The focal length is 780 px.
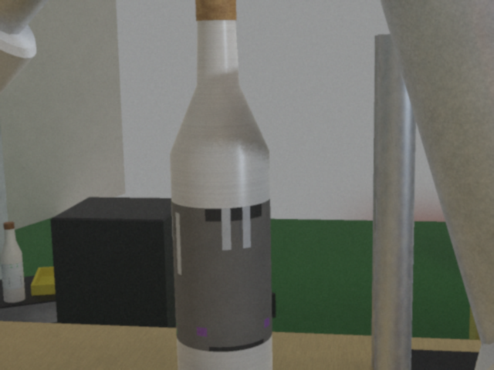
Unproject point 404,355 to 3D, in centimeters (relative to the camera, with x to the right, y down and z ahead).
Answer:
(8.7, 9.4, 42.6)

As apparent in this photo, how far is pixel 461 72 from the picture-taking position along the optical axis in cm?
21.3

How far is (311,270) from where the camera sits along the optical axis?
156.89 inches

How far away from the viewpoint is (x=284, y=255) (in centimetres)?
426.5

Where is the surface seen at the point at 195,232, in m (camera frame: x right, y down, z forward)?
(-0.038, 0.035, 0.569)

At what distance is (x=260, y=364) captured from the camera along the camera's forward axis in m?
0.596

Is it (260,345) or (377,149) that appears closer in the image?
(377,149)

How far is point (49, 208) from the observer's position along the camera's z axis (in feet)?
17.345

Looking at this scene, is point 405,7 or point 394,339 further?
point 394,339

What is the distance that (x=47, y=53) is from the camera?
16.958 feet

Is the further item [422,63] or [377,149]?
[377,149]

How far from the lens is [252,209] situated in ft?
1.870

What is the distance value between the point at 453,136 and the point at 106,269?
1.523m

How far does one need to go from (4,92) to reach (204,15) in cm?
453.4

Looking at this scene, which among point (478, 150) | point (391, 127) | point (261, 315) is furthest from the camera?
point (261, 315)

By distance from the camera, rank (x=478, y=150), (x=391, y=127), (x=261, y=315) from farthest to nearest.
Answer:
(x=261, y=315) → (x=391, y=127) → (x=478, y=150)

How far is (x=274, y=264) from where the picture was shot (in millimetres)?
4108

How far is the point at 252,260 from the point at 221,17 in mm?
180

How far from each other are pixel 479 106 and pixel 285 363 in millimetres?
477

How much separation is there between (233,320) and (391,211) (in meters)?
0.207

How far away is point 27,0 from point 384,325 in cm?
24.8

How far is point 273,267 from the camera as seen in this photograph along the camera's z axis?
4.052 meters

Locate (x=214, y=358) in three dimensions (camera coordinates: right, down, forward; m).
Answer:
(-0.024, 0.130, 0.583)
